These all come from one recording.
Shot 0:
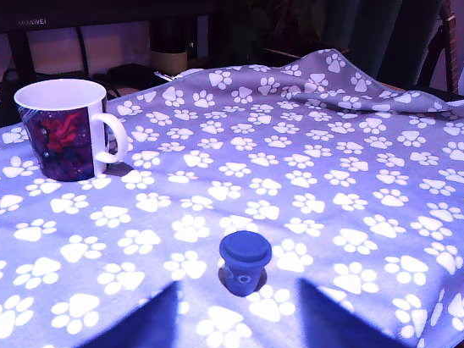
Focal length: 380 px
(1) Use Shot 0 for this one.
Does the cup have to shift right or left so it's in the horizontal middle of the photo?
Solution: Right
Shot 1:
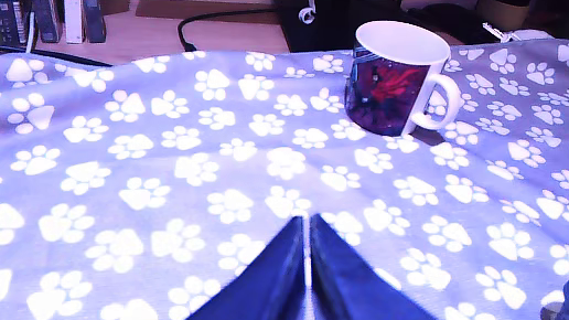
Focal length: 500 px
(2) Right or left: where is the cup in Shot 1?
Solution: Right
